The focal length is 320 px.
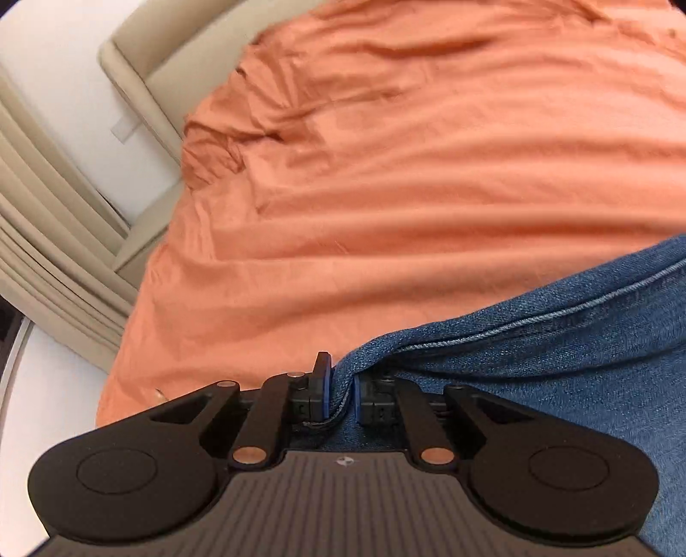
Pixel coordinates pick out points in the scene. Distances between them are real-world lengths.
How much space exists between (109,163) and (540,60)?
4.704ft

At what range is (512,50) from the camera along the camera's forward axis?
34.8 cm

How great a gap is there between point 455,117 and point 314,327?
0.925 feet

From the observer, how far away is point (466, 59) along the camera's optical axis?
39.3 centimetres

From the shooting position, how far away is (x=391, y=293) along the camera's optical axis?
8.55 inches

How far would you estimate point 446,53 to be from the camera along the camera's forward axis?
0.416m

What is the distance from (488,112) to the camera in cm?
29.3

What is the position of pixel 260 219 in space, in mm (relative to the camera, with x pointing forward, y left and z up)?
(364, 97, 79)

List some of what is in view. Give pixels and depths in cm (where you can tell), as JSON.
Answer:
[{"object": "jeans", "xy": [558, 369]}, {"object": "beige headboard", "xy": [142, 56], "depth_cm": 64.5}]

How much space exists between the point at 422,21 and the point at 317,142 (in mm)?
329

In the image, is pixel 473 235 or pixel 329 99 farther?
pixel 329 99

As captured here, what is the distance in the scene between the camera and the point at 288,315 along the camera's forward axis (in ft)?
0.816

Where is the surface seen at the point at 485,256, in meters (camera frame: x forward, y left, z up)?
(0.193, -0.095, 0.020)

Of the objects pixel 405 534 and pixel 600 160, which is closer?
pixel 405 534

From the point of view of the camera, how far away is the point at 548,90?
27.2cm

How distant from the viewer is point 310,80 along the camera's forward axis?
473 millimetres

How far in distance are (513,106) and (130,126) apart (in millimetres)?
1232

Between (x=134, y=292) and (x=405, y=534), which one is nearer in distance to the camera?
(x=405, y=534)
